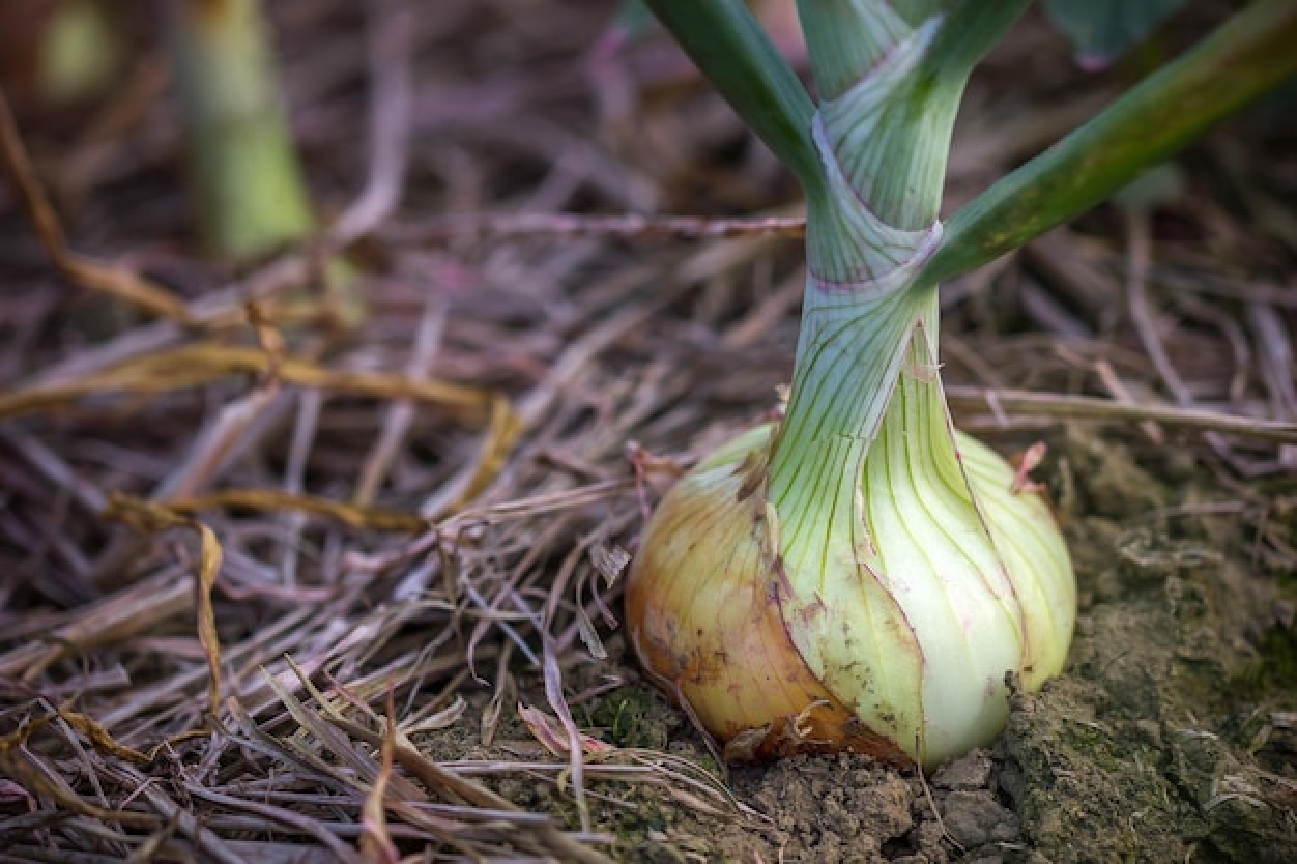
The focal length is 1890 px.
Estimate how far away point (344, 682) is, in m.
0.400
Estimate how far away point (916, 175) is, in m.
0.352
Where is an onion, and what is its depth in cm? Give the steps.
Pixel: (854, 593)
Opposite edges: (630, 626), (1070, 564)
Apparent size = √((1070 - 630)² + (626 - 564)²) = 444 px
Physical size ≈ 8.5 cm
Depth = focal length · physical size / apparent size = 1890 · 8.5 / 444 = 36.2 cm
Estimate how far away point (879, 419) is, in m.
0.359
